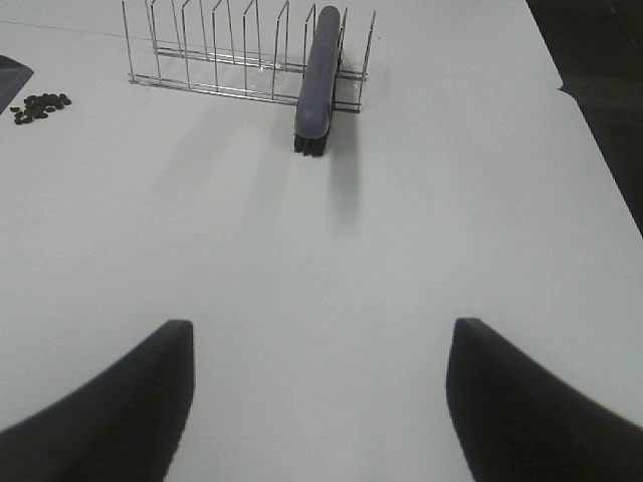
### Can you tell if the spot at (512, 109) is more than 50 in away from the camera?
nope

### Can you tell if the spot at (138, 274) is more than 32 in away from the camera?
nope

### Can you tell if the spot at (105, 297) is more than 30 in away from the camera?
nope

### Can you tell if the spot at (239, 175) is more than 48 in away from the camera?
nope

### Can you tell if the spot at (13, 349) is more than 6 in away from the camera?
yep

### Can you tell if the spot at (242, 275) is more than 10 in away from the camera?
yep

